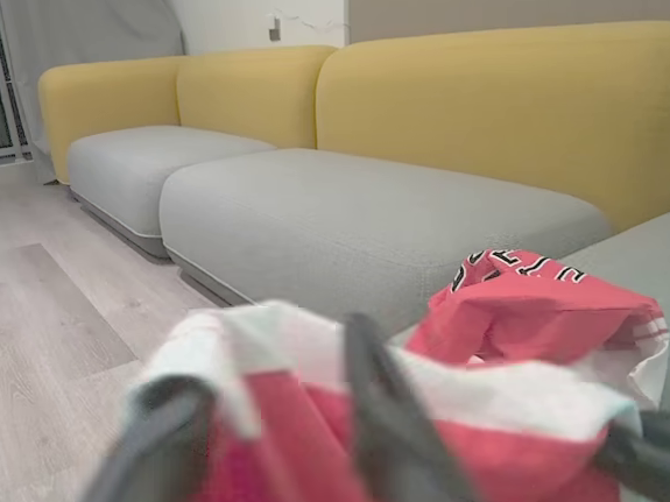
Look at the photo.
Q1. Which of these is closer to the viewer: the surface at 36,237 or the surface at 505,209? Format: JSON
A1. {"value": "surface at 505,209"}

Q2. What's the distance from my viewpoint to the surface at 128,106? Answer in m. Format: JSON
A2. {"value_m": 2.86}

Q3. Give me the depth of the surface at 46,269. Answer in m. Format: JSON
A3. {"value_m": 2.00}

